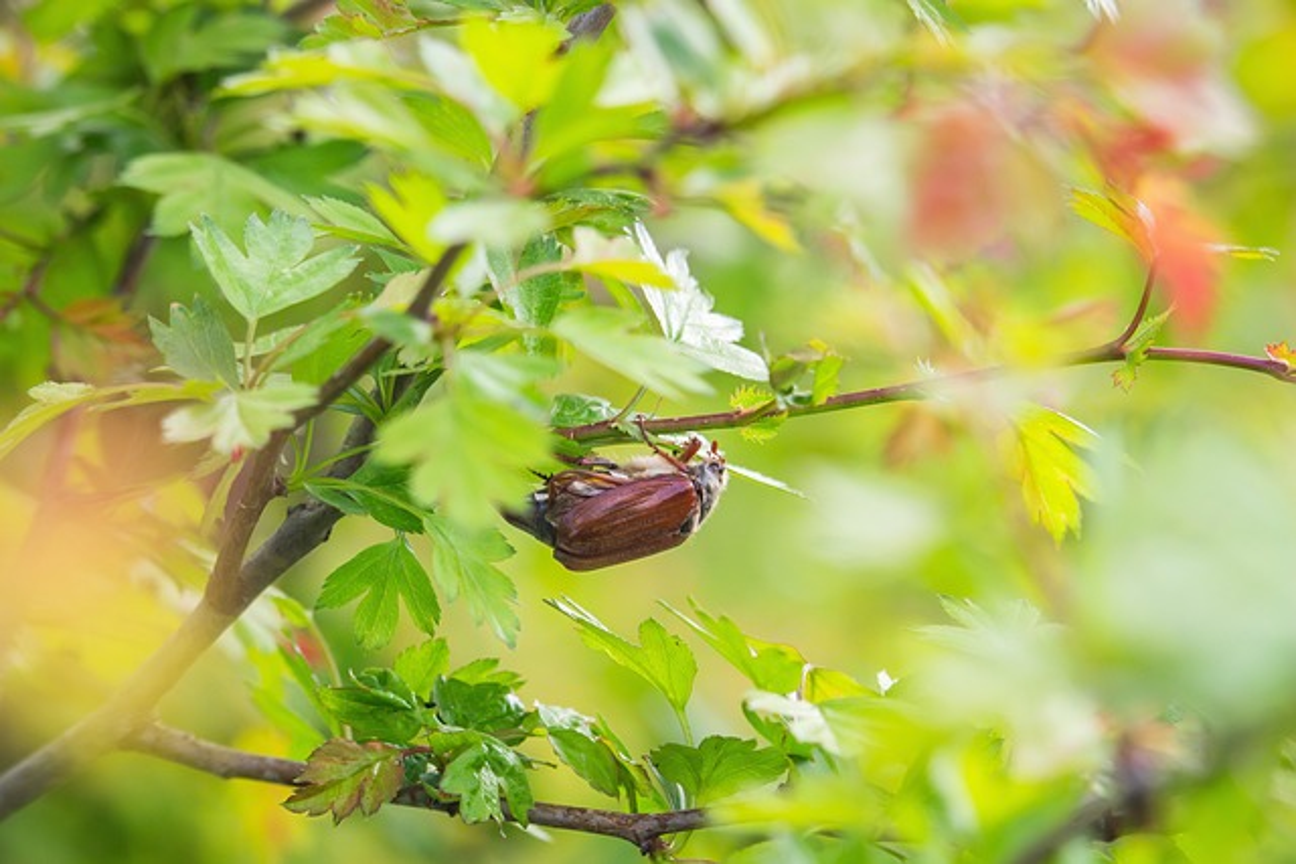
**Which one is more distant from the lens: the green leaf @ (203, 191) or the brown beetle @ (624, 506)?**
the green leaf

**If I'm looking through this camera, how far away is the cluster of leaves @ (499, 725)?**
26.8cm

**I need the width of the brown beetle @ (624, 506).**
1.2cm

